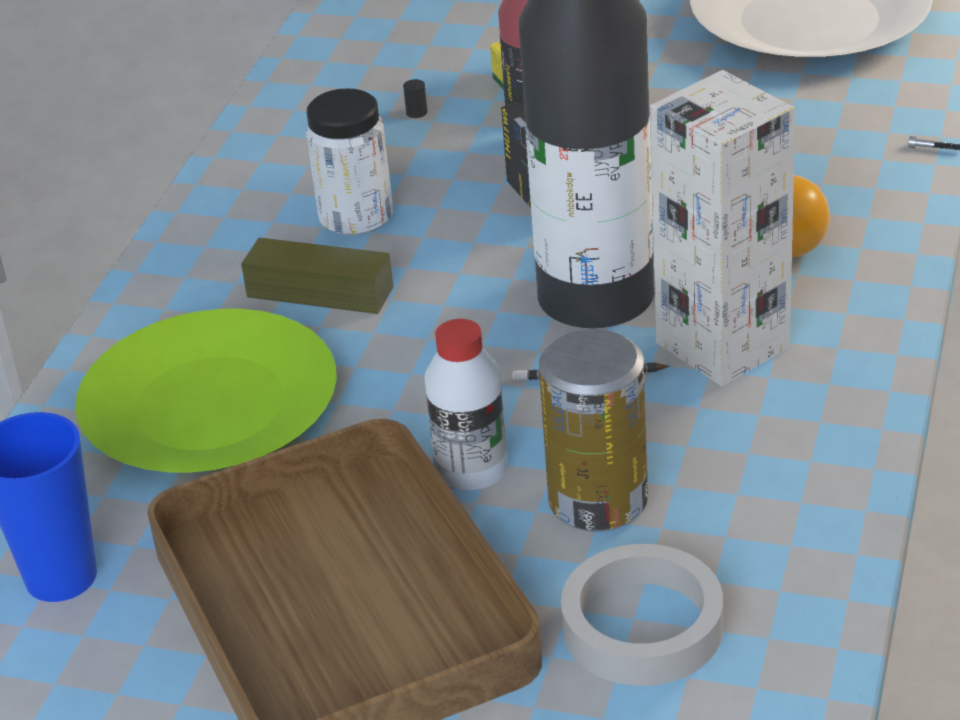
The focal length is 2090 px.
- Let me know the depth of the bottle at <465, 408>.
- 1.37 meters
- Quick one: depth of the tray at <344, 583>?
- 1.34 meters
- Please report the distance between the lens and the bolt at <931, 144>.
- 1.69 meters
- whether the jar at <349, 161> is farther from the viewer than the spot at <505, 598>
True or false?
- true
- How far back from the lens is the spot at <33, 70>?
- 3.63 meters
- Along the viewing direction, how far away is the spot at <290, 371>?
- 1.51 meters
- From where this photo was taken, how far away is the spot at <18, 420>?
- 1.33 meters
